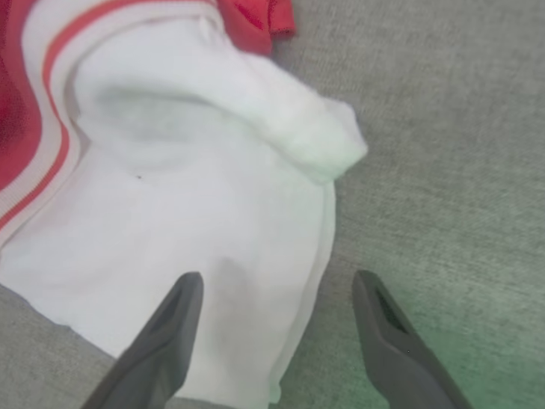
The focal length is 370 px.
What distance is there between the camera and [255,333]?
111 mm

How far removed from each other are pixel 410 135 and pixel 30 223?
0.140 metres

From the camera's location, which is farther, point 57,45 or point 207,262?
point 207,262

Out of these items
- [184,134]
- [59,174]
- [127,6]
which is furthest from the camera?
[59,174]

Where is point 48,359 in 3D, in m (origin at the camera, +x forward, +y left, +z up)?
(0.137, 0.086, -0.059)

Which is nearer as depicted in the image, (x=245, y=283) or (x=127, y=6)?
(x=127, y=6)

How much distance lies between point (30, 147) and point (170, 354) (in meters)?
0.103

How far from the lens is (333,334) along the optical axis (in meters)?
0.112

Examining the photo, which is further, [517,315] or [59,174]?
[59,174]

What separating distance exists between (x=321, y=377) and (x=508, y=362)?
0.173 ft

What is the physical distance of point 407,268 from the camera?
11.1 cm

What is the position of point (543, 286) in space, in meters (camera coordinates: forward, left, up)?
(0.102, -0.076, -0.023)

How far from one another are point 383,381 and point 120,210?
0.098 m

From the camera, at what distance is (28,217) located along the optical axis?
5.40 inches

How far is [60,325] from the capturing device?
0.137 meters

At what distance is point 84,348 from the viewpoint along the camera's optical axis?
0.133m

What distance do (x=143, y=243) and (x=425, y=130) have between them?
99mm

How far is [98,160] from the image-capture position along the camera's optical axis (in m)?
0.132

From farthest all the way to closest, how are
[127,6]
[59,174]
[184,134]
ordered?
[59,174], [184,134], [127,6]

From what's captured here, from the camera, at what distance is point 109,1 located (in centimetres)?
8.8

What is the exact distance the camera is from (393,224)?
114mm

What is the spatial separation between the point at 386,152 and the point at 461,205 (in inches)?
1.09

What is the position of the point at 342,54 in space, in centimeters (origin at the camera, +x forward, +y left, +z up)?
(12.9, -2.4, 5.2)
